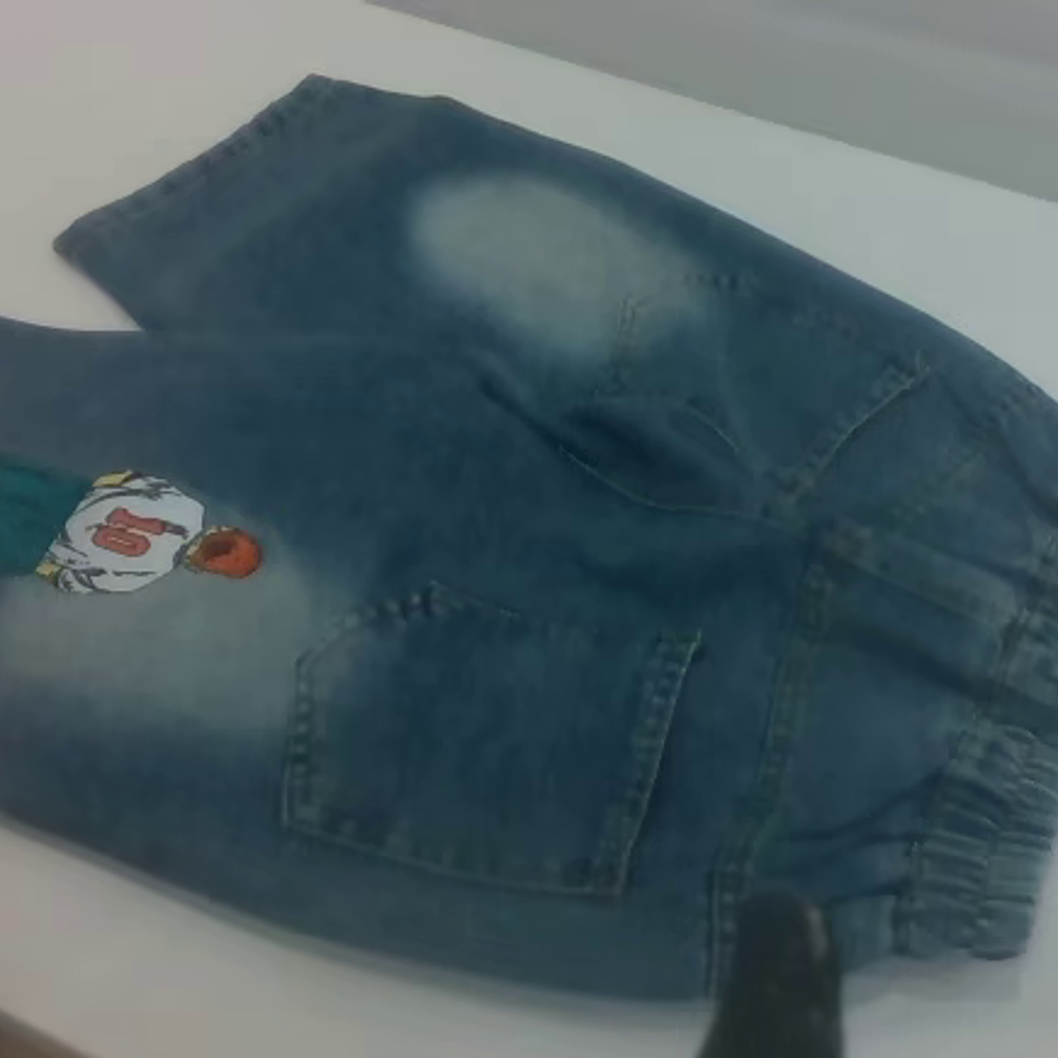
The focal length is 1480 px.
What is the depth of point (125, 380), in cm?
60.7
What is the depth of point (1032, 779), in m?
0.486
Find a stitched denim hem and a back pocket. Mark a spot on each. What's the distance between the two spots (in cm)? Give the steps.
Stitched denim hem: pixel (981, 857), depth: about 46.9 cm
Back pocket: pixel (477, 740), depth: about 49.4 cm
Gap across the image: about 16.6 cm
Depth gap = 49.4 - 46.9 = 2.5 cm
Total distance = sqrt(gap across the image^2 + depth gap^2) = sqrt(16.6^2 + 2.5^2) = 16.8 cm
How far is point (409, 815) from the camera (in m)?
0.474
